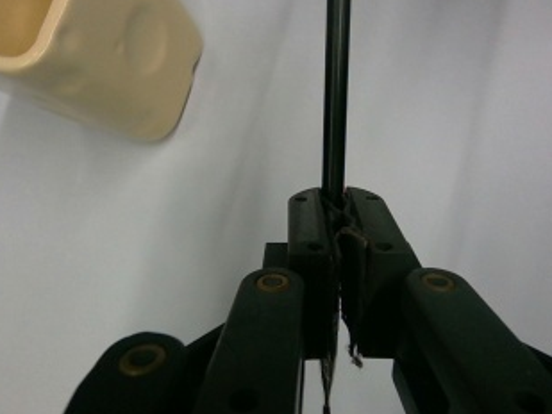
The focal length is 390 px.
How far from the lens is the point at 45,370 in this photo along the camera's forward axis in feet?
0.84

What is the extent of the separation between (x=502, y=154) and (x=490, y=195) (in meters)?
0.02

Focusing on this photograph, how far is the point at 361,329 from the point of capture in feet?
0.25

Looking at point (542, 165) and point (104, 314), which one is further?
point (104, 314)

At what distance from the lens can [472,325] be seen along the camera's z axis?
59 mm

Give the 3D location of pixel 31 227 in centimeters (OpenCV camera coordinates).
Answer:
(-16.4, 1.4, 26.9)

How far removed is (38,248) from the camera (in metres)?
0.27

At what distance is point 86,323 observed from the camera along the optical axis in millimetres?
254

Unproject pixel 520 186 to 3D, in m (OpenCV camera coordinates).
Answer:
(0.136, -0.011, 0.208)

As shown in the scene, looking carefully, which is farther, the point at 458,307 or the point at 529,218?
the point at 529,218

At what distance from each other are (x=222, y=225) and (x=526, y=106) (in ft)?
0.62

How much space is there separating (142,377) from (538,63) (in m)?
0.25

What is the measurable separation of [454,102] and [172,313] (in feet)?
0.69

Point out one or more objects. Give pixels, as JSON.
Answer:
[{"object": "rod", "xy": [333, 93]}]

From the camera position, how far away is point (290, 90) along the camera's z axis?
0.24m

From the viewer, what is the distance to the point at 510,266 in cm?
20.6

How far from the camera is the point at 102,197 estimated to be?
0.851 feet
